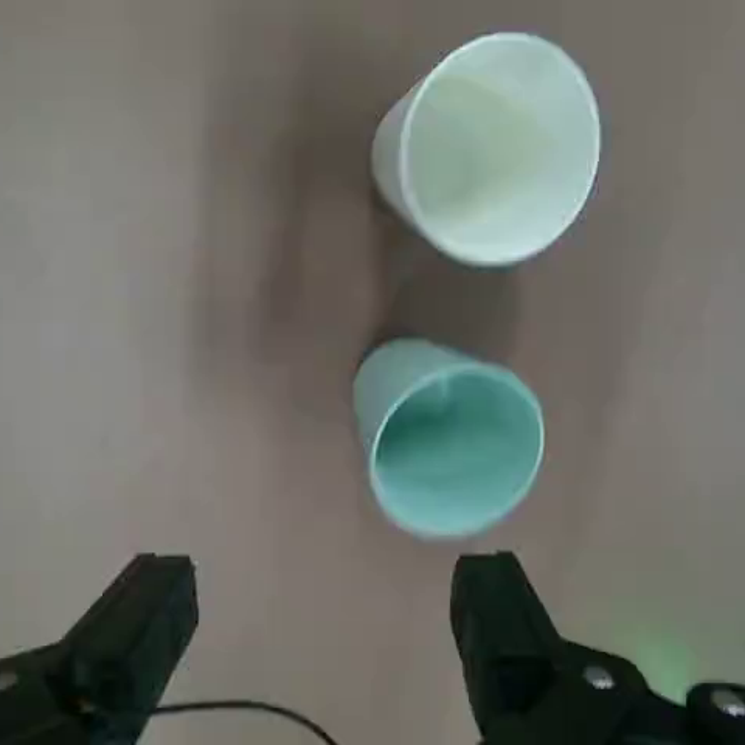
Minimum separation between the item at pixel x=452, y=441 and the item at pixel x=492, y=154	37 mm
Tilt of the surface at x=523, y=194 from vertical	4°
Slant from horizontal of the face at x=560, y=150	83°
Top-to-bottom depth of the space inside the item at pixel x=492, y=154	84 mm
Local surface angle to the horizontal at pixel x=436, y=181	4°
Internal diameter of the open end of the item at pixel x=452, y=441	70 mm
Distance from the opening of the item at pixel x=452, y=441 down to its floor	82 mm
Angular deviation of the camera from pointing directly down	23°
